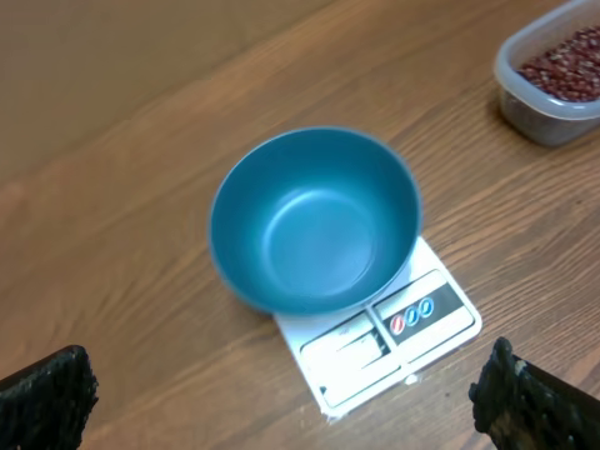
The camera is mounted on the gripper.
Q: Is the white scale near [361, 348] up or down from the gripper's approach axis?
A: down
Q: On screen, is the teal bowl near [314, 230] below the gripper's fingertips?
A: no
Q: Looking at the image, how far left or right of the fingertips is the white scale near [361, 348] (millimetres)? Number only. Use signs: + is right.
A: 58
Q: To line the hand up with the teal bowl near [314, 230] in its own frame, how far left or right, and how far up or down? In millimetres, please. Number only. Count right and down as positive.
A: [20, 99]
